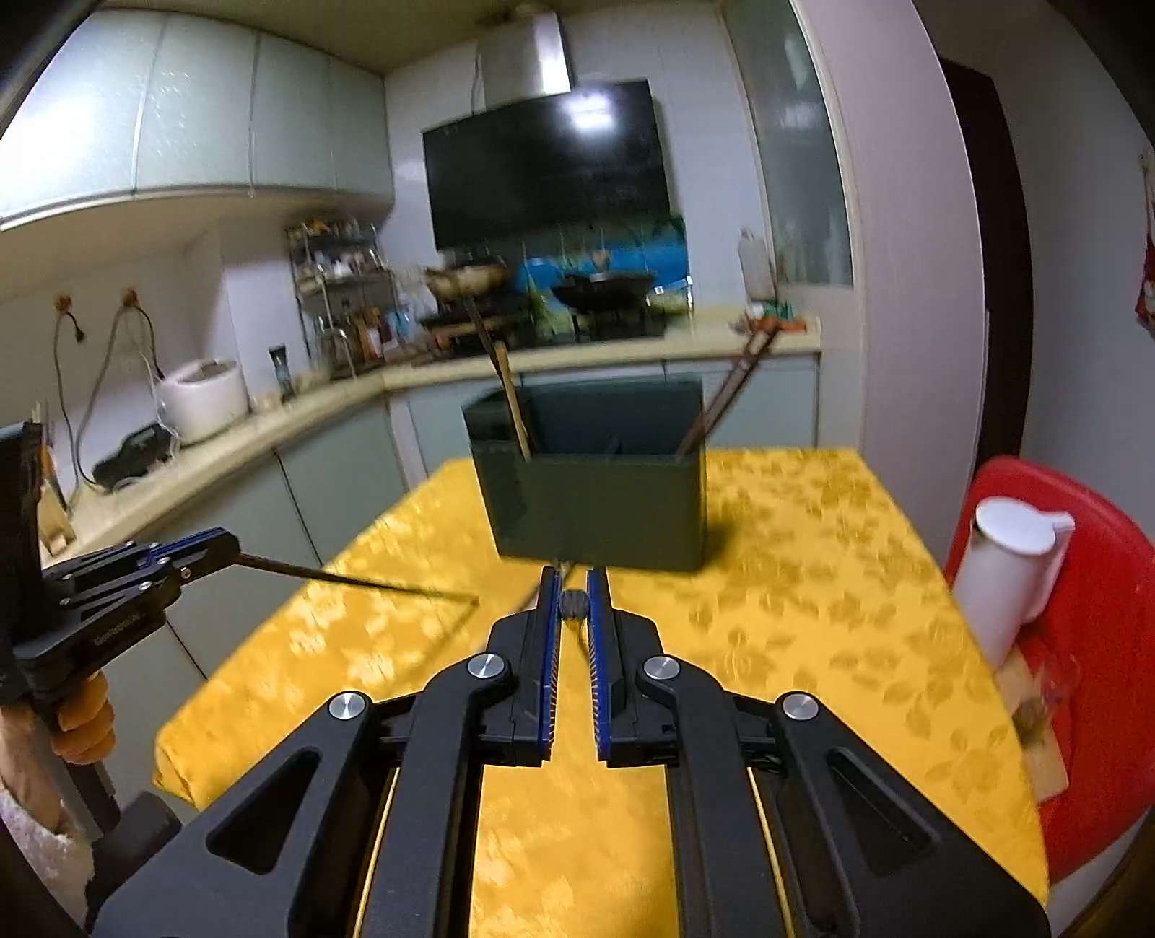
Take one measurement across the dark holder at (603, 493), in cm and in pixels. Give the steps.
Physical span ≈ 16.8 cm
Edge pixels: (582, 382), (586, 563)
Span in the image = √((586 − 582)² + (563 − 382)²) = 181 px
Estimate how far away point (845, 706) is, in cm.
22.1
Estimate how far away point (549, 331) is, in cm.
144.0
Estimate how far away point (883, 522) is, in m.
0.393
